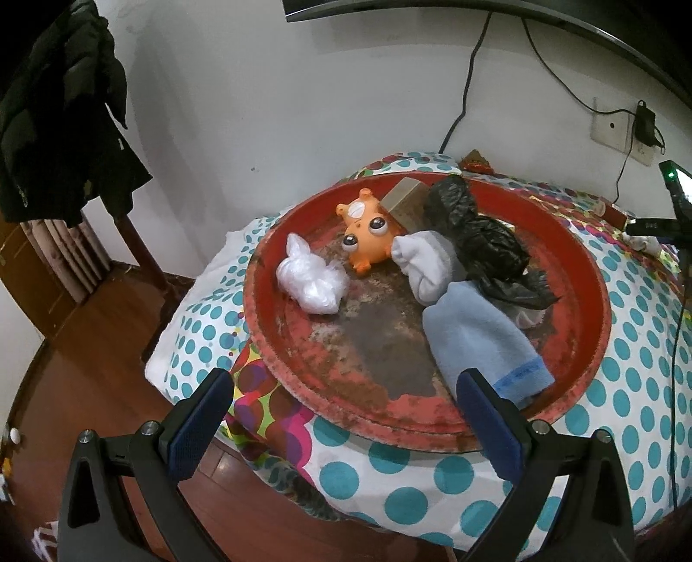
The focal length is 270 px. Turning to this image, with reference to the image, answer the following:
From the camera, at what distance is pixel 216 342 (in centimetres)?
36.3

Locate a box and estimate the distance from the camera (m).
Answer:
(405, 197), 0.214 m

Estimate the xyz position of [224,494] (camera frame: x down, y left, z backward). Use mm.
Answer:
(640, 383, -604)

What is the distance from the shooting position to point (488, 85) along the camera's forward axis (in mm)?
293

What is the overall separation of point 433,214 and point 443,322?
87mm

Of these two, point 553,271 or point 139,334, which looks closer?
point 553,271

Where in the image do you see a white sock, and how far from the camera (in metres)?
(426, 264), 0.184 metres

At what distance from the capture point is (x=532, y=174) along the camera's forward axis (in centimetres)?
36.9

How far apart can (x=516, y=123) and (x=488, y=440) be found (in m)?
0.493

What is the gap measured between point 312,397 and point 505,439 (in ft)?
0.322

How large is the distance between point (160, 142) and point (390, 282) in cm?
89.4

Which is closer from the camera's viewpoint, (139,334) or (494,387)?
(494,387)

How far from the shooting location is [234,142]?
0.557m

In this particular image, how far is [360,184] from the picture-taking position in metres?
0.323

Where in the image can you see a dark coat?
(65, 113)

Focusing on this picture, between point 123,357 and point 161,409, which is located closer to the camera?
point 161,409

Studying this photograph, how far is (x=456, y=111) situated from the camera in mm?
354

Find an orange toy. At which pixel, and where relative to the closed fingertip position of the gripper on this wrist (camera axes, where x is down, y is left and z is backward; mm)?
(368, 236), offset (-86, -21, -101)

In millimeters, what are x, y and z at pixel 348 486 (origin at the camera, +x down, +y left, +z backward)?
(114, -2, -127)

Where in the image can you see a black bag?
(480, 234)

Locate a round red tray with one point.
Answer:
(593, 277)

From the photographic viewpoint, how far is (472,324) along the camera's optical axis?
15.0cm

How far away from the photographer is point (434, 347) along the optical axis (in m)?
0.173
